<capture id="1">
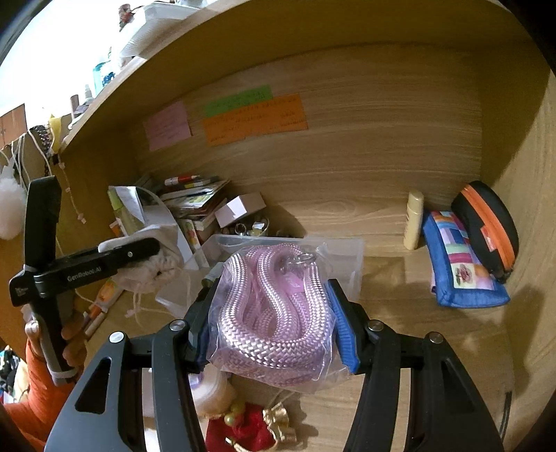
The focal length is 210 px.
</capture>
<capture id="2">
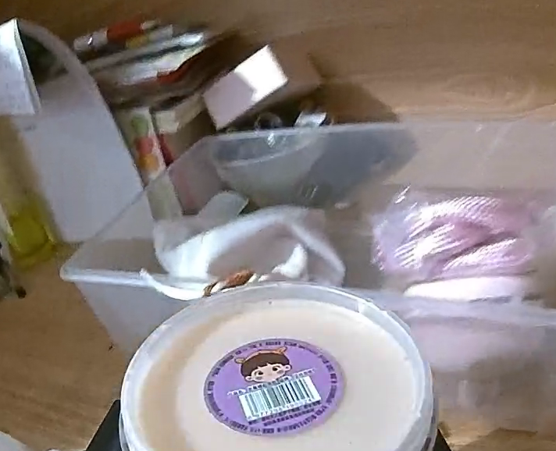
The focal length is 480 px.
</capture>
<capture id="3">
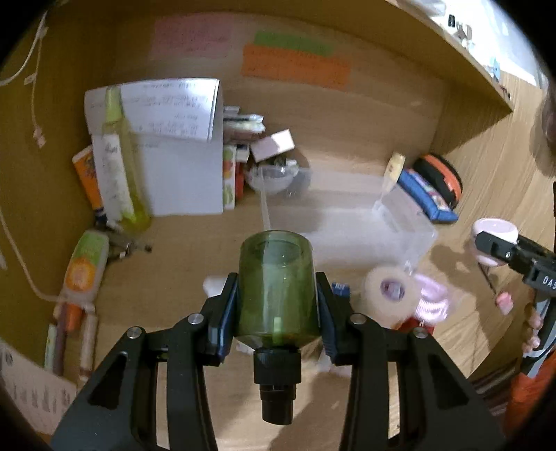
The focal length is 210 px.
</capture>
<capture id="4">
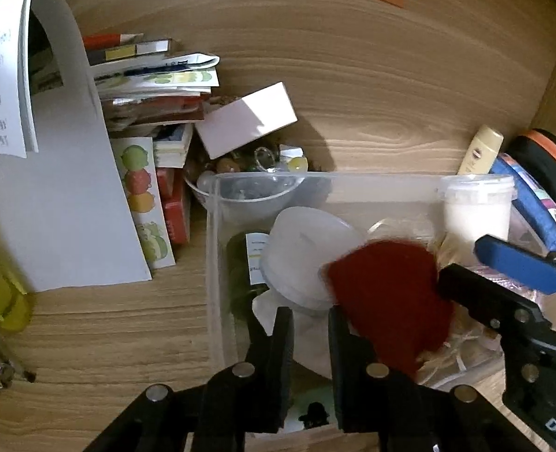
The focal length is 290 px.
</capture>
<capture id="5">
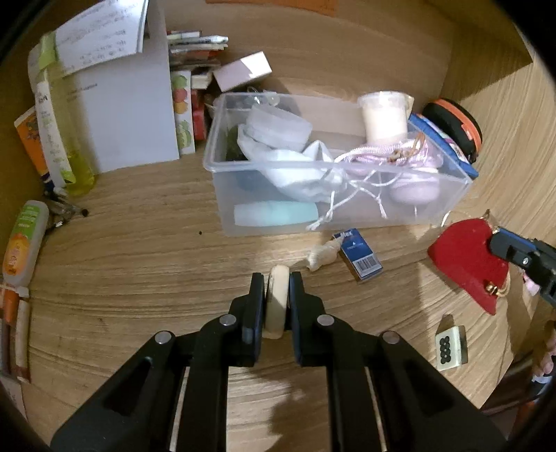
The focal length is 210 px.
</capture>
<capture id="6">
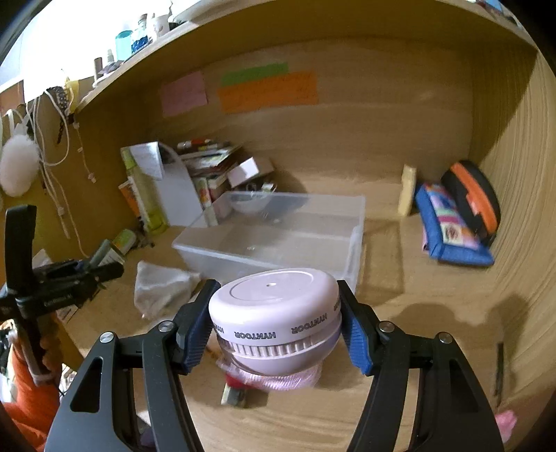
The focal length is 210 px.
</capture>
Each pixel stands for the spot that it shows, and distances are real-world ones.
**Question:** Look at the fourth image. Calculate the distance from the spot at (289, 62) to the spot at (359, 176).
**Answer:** ~0.134 meters

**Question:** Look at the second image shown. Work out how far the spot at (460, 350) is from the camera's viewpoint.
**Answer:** ~0.161 meters

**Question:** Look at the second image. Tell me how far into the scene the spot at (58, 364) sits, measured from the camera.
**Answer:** ~0.291 meters

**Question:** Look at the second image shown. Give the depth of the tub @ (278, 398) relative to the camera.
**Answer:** ~0.091 meters

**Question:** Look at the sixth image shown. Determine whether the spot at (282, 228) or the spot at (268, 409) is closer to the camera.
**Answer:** The spot at (268, 409)

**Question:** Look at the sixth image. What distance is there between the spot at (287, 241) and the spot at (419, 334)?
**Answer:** ~0.260 meters

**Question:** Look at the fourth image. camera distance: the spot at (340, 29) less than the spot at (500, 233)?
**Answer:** No

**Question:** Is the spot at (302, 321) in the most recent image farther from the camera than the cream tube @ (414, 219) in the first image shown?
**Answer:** No

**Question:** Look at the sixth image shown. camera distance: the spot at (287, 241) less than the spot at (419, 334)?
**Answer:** No

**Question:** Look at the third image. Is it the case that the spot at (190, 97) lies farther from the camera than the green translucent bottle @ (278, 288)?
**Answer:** Yes

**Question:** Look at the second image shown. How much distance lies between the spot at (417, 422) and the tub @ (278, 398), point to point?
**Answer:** ~0.028 meters

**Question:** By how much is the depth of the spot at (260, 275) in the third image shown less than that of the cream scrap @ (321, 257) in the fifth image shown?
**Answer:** 0.065 meters

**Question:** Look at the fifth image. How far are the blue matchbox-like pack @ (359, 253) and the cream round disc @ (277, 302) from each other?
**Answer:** ~0.096 meters

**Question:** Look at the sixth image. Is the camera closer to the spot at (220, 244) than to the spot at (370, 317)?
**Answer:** No

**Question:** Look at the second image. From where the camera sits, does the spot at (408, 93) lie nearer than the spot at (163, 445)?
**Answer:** No

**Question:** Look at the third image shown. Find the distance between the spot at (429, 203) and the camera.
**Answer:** ~0.380 meters

